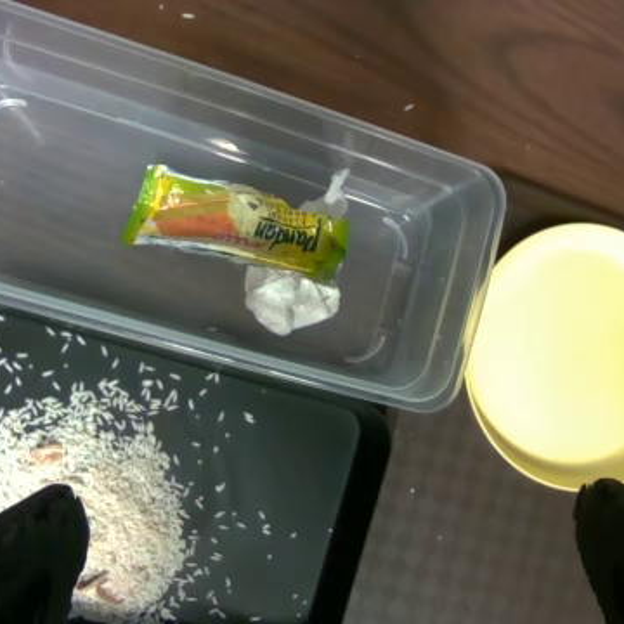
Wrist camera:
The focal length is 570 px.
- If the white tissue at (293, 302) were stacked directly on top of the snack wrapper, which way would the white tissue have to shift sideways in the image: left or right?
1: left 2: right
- 1
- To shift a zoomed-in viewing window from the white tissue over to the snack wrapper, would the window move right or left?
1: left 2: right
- 1
